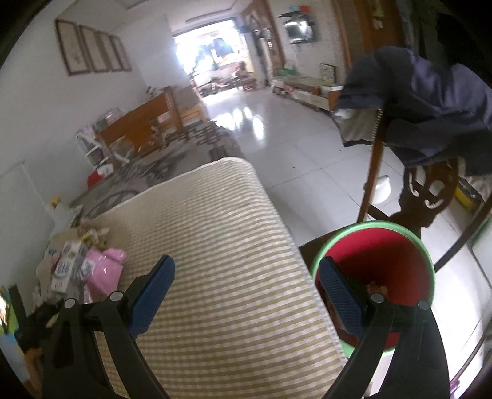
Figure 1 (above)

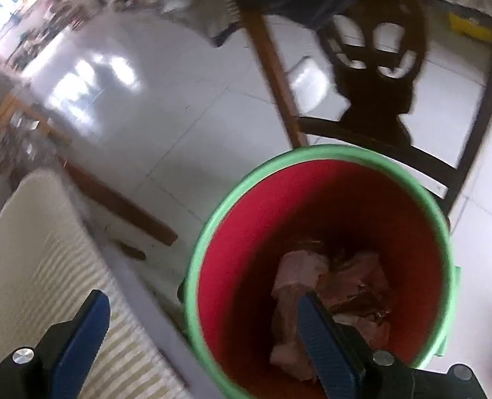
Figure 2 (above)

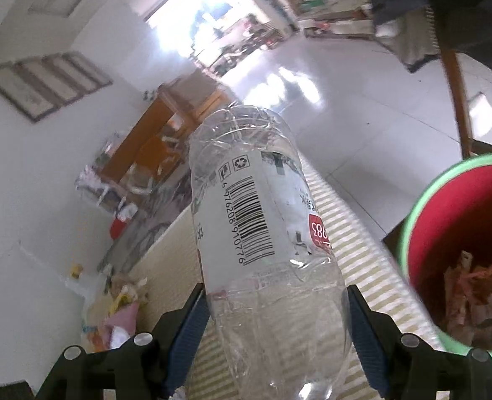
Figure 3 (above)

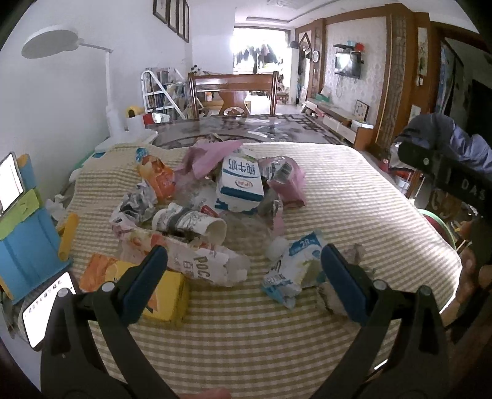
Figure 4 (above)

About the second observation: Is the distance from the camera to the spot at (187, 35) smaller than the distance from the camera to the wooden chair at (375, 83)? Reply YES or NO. NO
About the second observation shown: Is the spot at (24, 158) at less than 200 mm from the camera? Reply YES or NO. NO
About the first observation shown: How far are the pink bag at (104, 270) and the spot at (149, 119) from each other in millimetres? about 672 mm
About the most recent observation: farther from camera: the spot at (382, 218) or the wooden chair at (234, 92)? the wooden chair at (234, 92)
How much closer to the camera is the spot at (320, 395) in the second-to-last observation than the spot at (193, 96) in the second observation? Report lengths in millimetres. 1470 mm
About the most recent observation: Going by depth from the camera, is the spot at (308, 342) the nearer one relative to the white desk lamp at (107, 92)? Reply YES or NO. YES
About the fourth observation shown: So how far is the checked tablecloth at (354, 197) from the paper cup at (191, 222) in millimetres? about 311 mm
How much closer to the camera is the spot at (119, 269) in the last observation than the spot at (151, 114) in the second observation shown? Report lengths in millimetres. 1451 mm
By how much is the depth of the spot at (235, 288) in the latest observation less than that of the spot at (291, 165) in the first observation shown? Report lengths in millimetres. 1399 mm
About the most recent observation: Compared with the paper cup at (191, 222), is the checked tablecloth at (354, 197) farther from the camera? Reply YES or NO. YES
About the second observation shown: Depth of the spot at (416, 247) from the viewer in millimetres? about 264 mm
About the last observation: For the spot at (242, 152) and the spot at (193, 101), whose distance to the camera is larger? the spot at (193, 101)
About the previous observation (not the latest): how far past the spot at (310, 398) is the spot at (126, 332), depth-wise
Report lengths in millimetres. about 269 mm
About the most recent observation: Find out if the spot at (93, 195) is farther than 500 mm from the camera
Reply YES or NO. NO
